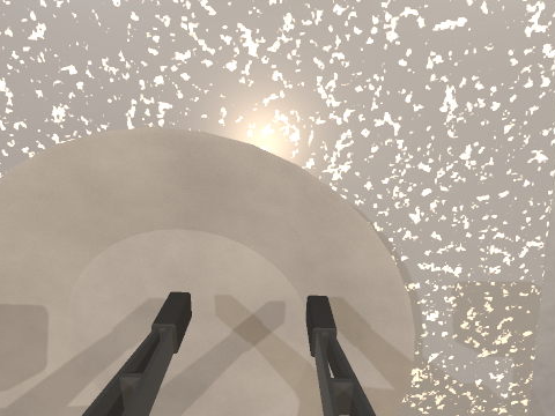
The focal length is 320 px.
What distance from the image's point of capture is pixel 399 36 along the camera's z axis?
0.452ft

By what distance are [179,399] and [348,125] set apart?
19.3 centimetres

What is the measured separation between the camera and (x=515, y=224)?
0.17m

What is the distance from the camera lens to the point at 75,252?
0.542 feet

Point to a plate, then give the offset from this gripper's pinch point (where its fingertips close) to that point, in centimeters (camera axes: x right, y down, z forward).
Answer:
(148, 235), offset (-5.3, -3.3, 1.3)

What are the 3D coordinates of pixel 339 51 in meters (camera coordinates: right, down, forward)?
(0.027, -0.069, 0.140)

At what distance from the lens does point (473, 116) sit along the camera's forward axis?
14.8 cm

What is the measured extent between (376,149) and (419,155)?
0.02 metres

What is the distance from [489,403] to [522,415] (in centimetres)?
2.5

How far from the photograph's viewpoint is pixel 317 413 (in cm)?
19.5

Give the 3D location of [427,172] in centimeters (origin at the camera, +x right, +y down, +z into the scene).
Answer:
(7.3, -1.7, 15.7)

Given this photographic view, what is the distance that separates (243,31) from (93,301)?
161 mm

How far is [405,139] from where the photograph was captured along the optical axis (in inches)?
5.97

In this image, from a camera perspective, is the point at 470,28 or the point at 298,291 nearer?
the point at 470,28

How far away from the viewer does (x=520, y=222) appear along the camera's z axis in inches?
6.49

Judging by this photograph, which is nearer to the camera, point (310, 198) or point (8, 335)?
point (310, 198)

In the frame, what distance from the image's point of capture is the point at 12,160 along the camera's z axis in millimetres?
157
